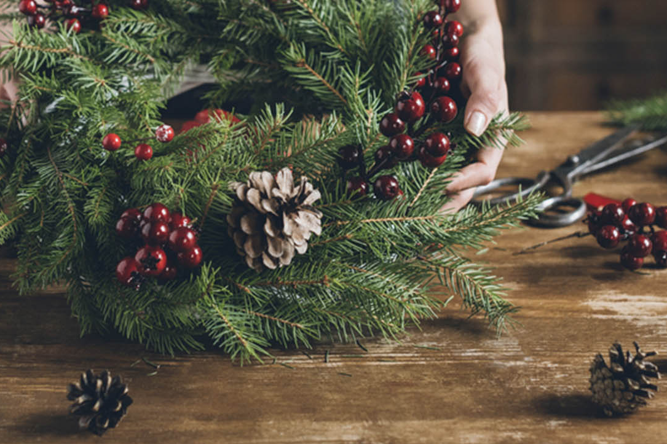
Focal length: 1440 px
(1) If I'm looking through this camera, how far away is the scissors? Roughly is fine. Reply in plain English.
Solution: About 1110 millimeters from the camera.
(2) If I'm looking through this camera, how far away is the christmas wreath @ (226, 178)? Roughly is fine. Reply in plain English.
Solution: About 902 millimeters from the camera.
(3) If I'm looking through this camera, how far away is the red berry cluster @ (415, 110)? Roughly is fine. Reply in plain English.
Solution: About 897 millimeters from the camera.
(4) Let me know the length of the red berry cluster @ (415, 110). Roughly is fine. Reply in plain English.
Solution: Probably 134 millimeters.
